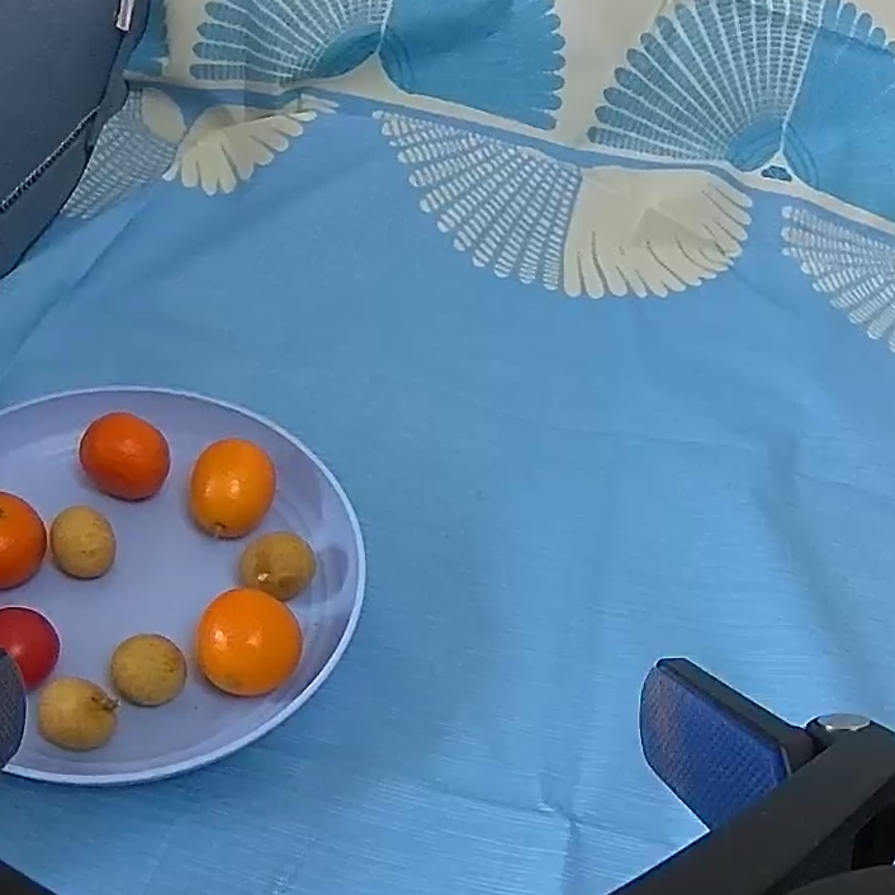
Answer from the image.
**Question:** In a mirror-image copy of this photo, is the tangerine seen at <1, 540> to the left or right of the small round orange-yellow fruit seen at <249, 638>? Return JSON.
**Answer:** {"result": "right"}

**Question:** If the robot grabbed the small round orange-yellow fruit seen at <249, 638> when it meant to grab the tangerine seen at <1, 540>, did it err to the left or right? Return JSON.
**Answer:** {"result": "right"}

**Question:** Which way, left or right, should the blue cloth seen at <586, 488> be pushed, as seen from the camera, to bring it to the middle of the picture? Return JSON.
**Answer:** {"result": "left"}

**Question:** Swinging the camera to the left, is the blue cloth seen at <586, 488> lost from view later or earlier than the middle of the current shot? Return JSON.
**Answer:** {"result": "earlier"}

